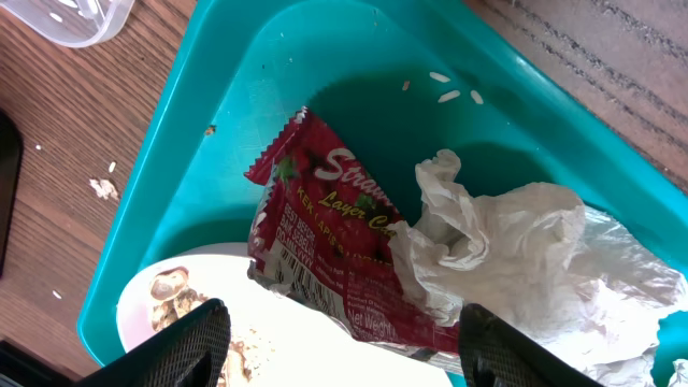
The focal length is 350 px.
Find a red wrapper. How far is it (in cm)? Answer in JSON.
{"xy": [320, 235], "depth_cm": 11.0}
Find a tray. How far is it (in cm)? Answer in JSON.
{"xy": [275, 55], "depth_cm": 12.0}
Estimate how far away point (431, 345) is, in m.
0.106
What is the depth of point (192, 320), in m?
0.078
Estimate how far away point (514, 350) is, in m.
0.067
